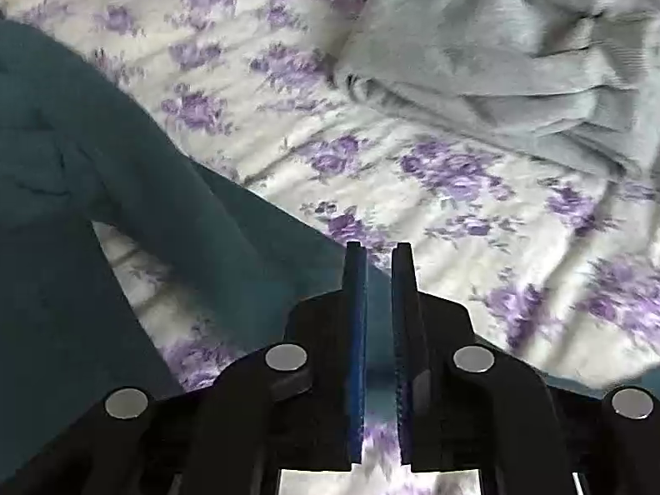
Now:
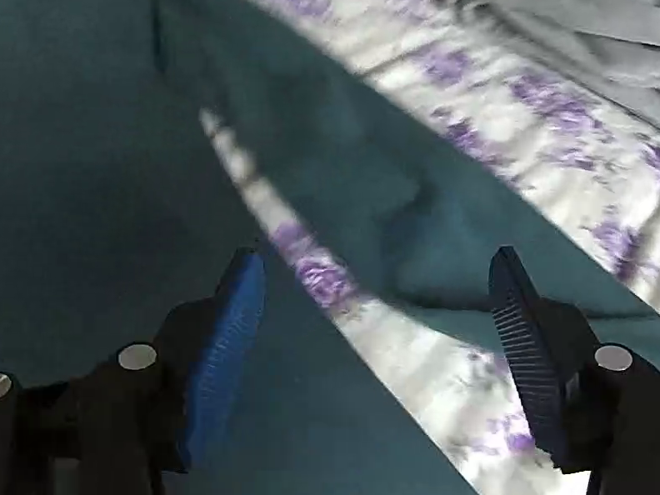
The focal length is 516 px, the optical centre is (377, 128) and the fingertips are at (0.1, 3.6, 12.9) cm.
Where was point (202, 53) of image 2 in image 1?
[103, 186]
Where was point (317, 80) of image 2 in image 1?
[206, 197]
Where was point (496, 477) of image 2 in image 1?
out of view
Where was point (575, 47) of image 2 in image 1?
[462, 110]
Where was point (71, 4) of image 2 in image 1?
out of view
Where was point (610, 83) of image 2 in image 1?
[506, 137]
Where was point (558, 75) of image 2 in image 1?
[455, 136]
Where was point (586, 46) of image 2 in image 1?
[472, 107]
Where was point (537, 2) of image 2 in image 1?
[415, 74]
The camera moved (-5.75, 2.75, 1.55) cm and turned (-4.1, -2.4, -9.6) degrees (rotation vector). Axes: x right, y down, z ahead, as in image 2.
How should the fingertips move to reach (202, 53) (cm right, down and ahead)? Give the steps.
Match in image 1: (103, 186)
Lens distortion: too large to triangulate
Estimated depth ≈ 25.0 cm
Right of the camera ≈ -8.9 cm
Down from the camera ≈ -3.8 cm
Offset = (right, down, depth) - fingertips = (-8.9, -3.8, 25.0) - (0.1, 3.6, 12.9) = (-9.0, -7.4, 12.1) cm
Between the fingers? no
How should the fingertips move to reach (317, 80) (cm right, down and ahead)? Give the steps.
Match in image 1: (206, 197)
Lens distortion: too large to triangulate
Estimated depth ≈ 25.7 cm
Right of the camera = (x - centre x) * depth / focal length = (317 - 377) * 25.7 / 516 = -3.0 cm
Down from the camera = (y - centre y) * depth / focal length = (80 - 128) * 25.7 / 516 = -2.4 cm
Offset = (right, down, depth) - fingertips = (-3.0, -2.4, 25.7) - (0.1, 3.6, 12.9) = (-3.1, -6.0, 12.8) cm
Between the fingers? no
